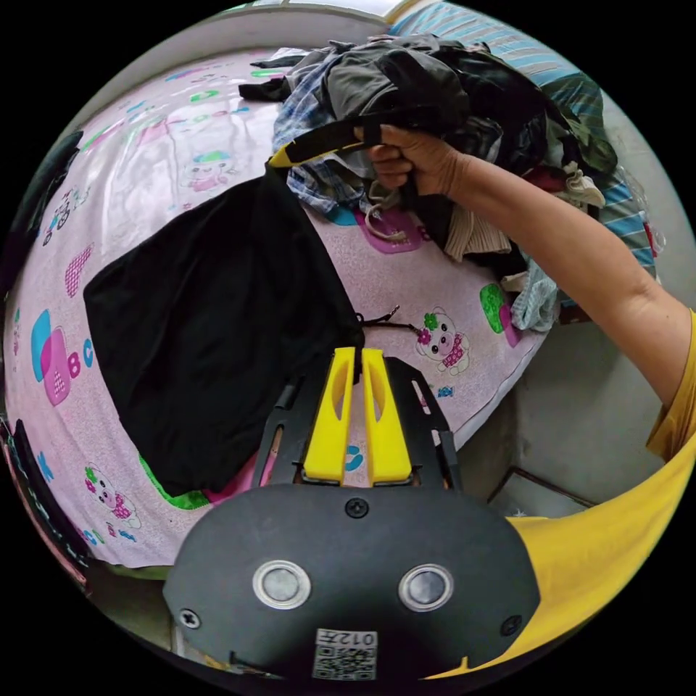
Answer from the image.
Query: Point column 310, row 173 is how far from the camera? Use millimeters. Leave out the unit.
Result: 319
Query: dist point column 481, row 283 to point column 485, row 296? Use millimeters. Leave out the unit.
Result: 41
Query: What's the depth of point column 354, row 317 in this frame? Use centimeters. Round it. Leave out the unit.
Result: 33
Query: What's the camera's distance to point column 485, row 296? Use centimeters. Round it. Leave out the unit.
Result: 55
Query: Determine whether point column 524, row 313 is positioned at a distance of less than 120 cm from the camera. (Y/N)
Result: Y
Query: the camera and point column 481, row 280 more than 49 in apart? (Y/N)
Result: N
